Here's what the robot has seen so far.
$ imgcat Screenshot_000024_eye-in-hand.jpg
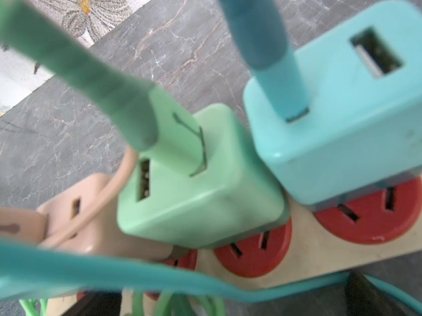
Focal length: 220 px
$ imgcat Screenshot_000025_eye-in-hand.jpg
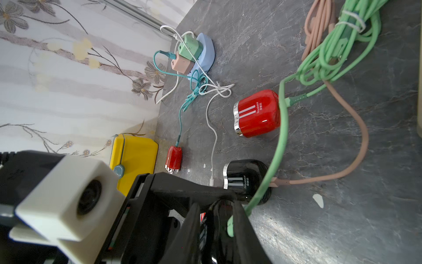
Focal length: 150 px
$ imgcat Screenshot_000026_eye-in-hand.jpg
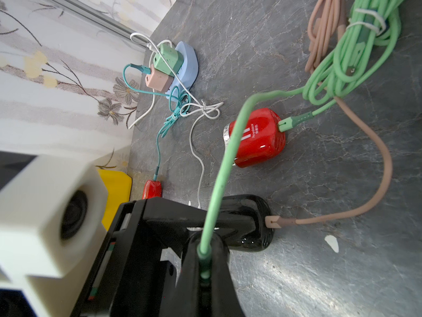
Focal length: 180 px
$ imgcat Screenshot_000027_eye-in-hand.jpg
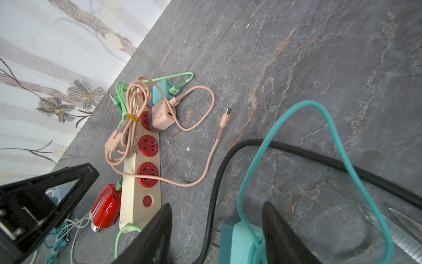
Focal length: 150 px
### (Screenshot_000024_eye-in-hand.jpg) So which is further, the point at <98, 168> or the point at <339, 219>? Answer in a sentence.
Between the point at <339, 219> and the point at <98, 168>, the one that lies farther from the camera is the point at <98, 168>.

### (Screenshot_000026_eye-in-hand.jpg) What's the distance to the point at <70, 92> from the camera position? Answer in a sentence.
The camera is separated from the point at <70, 92> by 0.61 m.

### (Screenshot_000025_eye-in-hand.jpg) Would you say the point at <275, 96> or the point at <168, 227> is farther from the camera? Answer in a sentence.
Of the point at <275, 96> and the point at <168, 227>, the one with the larger depth is the point at <275, 96>.

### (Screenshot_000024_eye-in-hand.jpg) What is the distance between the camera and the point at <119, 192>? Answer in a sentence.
From the look of it, the point at <119, 192> is 0.08 m from the camera.

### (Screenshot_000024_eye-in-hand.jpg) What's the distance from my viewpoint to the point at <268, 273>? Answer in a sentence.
The scene depth at the point at <268, 273> is 0.11 m.

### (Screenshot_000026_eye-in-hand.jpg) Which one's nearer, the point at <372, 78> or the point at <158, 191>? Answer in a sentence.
Of the two, the point at <372, 78> and the point at <158, 191>, the one nearest the camera is the point at <372, 78>.

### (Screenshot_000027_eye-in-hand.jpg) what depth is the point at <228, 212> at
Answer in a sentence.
Measured from the camera, the point at <228, 212> is 0.17 m away.

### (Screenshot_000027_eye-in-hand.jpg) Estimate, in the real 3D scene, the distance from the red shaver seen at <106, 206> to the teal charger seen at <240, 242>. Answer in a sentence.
The Euclidean distance from the red shaver seen at <106, 206> to the teal charger seen at <240, 242> measures 0.25 m.

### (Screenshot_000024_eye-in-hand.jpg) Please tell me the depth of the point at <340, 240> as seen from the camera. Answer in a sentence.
The z-distance from the camera to the point at <340, 240> is 0.10 m.

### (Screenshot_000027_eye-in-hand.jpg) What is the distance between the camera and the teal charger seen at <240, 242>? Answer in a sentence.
Looking through the camera, the teal charger seen at <240, 242> is about 0.13 m away.

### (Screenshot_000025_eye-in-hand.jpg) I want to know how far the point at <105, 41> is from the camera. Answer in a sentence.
From the lens, the point at <105, 41> is about 0.63 m away.

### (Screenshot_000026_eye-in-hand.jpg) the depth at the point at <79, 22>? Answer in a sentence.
Measured from the camera, the point at <79, 22> is 0.61 m away.

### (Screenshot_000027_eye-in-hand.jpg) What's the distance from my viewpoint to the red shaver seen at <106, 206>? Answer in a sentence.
Measured from the camera, the red shaver seen at <106, 206> is 0.26 m away.

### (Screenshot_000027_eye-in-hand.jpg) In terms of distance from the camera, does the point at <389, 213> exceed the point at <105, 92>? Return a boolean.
false

